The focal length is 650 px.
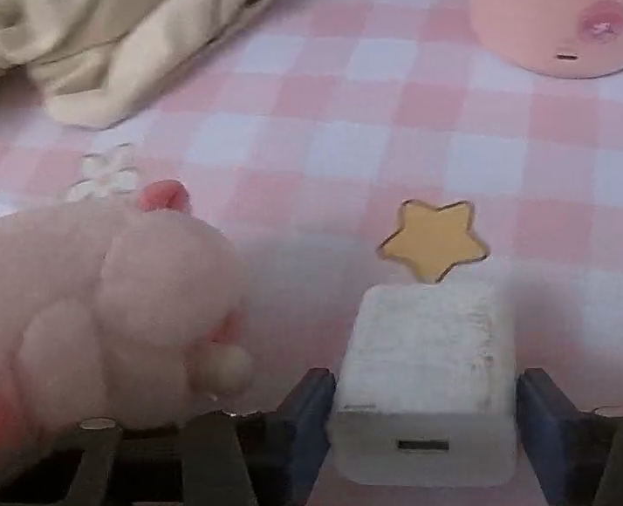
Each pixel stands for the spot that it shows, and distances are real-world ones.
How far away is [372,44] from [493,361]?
0.628 feet

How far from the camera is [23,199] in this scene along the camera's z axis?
0.903 ft

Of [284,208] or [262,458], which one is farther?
[284,208]

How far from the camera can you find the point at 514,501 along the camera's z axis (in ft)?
0.542

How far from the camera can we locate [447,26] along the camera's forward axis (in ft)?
0.904

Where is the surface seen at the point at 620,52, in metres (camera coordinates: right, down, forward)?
(0.121, -0.080, 0.230)

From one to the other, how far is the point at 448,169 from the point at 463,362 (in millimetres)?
119

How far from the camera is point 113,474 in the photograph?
0.081 metres

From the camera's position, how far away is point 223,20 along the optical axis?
0.289 meters

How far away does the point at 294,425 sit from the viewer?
0.339ft

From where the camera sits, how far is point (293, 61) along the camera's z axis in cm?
28.3

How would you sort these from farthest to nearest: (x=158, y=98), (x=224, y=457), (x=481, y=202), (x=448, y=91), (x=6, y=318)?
(x=158, y=98), (x=448, y=91), (x=481, y=202), (x=6, y=318), (x=224, y=457)

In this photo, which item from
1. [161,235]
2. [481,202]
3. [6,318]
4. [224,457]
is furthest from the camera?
[481,202]

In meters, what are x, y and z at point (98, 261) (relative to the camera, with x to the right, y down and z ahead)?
(-0.049, 0.002, 0.144)

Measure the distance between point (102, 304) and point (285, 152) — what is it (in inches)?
5.14

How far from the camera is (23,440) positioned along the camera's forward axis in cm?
12.2

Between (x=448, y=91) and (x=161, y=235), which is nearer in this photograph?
(x=161, y=235)

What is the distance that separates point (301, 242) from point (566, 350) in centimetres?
9.7

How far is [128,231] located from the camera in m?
0.152

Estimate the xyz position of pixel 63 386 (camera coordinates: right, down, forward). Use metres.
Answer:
(-0.052, 0.027, 0.128)

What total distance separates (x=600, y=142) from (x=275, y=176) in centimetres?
12.4

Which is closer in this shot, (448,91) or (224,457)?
(224,457)
